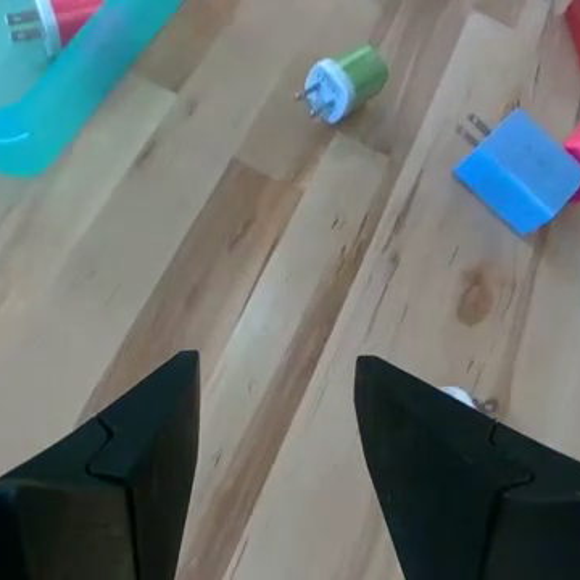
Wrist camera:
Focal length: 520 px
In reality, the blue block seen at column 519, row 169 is 2.2 in wide.
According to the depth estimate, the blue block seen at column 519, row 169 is 11.0 in from the camera.
